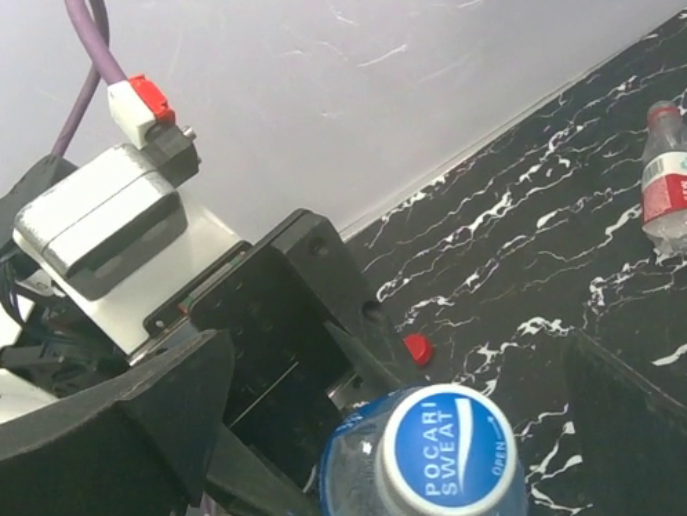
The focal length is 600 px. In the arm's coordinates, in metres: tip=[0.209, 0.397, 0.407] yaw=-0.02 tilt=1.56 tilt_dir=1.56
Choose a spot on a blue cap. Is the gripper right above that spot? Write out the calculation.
Blue cap: at (449, 443)
Going straight down, the gripper lands: below the image
Error right in the image ≈ 0.012 m
Error up in the image ≈ -0.029 m (measured in the arm's xy plane; from this camera angle, the point appears above the landing spot)
Image right, in the arm's axes = (cos(yaw), sin(yaw)) = (cos(-0.02), sin(-0.02)) = (1.000, -0.020)
Image up, in the arm's axes = (-sin(yaw), cos(yaw)) = (0.020, 1.000)
Move = error right · image right + error up · image up = 0.012 · (1.000, -0.020) + (-0.029) · (0.020, 1.000) = (0.011, -0.029) m
New position = tip + move = (0.209, 0.397) + (0.011, -0.029) = (0.220, 0.368) m
Length of the move = √(0.011² + (-0.029)²) = 0.031 m
Lined up (within 0.02 m)? 0.031 ≥ 0.02, so no
